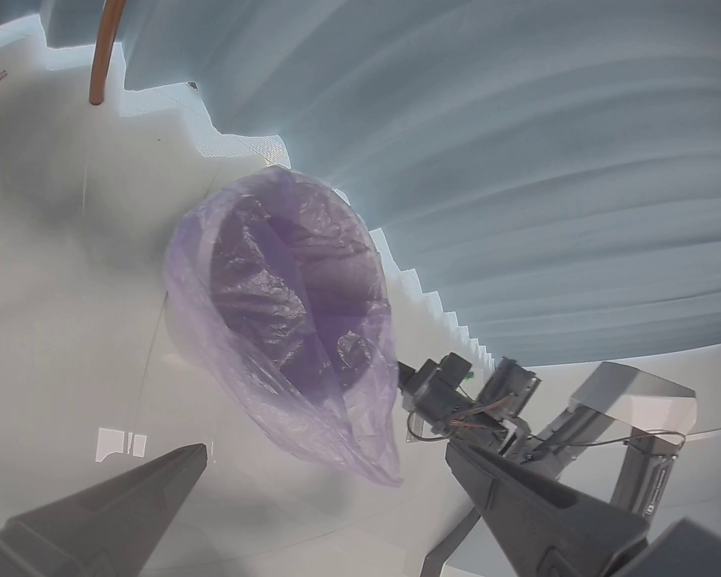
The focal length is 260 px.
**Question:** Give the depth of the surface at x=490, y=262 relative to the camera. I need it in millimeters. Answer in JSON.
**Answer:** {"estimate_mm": 730}

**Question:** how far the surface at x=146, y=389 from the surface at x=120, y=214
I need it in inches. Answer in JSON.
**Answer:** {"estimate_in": 10.2}

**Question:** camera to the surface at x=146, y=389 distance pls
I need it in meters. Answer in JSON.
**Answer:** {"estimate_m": 0.264}

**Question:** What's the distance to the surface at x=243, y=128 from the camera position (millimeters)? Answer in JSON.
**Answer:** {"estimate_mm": 401}

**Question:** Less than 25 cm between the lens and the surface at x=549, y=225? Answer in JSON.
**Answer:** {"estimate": false}

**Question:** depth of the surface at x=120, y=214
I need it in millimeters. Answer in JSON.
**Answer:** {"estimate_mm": 276}

